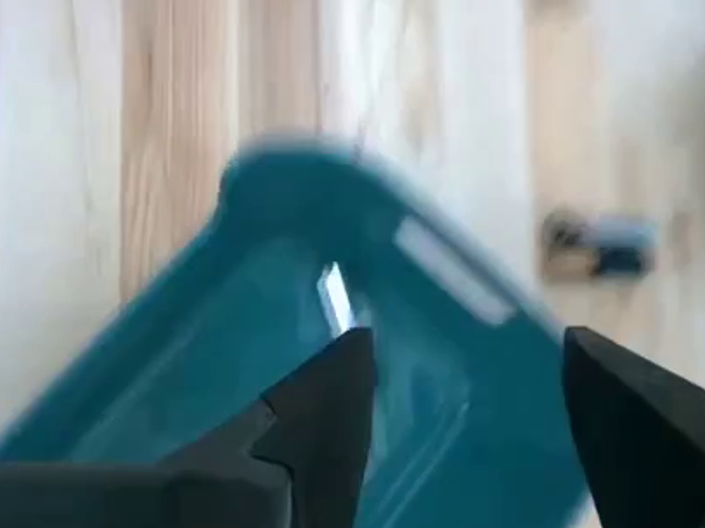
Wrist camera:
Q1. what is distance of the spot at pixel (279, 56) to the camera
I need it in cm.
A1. 24.3 centimeters

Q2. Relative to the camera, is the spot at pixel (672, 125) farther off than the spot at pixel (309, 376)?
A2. Yes

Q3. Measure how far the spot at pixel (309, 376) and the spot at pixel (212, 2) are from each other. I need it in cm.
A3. 20.8 centimeters

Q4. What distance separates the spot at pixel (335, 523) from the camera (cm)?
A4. 7.7 centimeters

